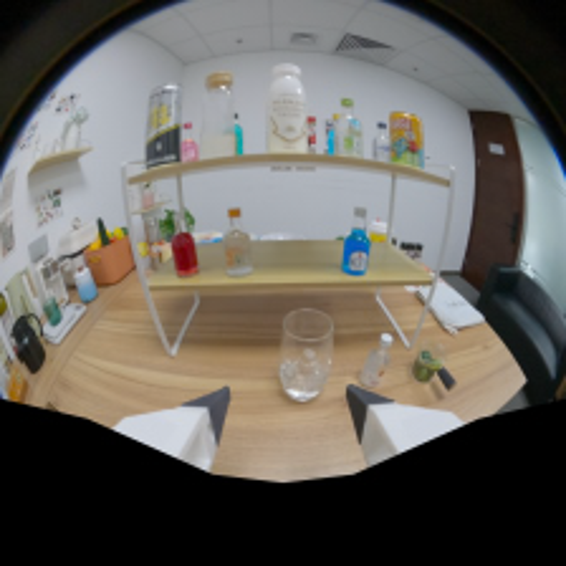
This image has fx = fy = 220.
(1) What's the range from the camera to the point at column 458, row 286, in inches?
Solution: approximately 82 inches
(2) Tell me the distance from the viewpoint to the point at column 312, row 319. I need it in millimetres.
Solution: approximately 289 millimetres
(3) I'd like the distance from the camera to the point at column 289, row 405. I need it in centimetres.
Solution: approximately 30 centimetres
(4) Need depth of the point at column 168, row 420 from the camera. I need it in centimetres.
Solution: approximately 7 centimetres
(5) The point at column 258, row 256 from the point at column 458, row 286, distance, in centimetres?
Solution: approximately 278 centimetres
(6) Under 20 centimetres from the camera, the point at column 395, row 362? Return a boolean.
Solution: false
